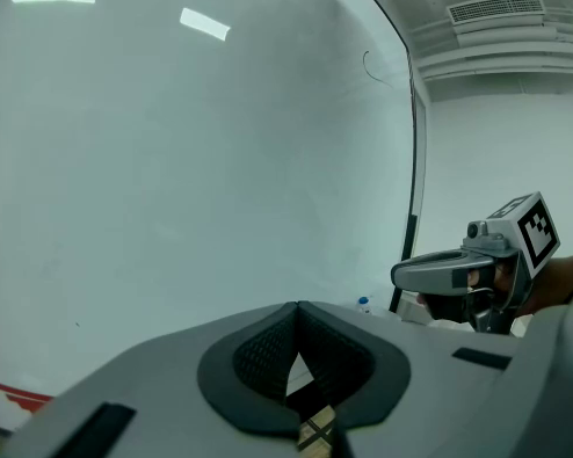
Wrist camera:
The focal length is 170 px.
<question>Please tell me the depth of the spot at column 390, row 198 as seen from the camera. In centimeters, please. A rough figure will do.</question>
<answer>Roughly 31 cm.</answer>
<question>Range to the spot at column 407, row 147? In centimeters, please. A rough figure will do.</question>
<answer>Somewhere near 35 cm.</answer>
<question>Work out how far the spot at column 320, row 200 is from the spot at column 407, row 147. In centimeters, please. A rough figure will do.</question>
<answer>Approximately 34 cm.</answer>
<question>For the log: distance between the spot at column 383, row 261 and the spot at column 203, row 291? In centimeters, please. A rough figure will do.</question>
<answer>I'd say 34 cm.</answer>
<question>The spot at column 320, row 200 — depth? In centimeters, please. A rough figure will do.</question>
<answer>19 cm, roughly.</answer>
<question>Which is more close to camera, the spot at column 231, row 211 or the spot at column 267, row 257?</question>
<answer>The spot at column 231, row 211 sits closer.</answer>
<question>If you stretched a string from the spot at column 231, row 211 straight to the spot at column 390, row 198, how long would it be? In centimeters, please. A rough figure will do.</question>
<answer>Around 31 cm, point to point.</answer>
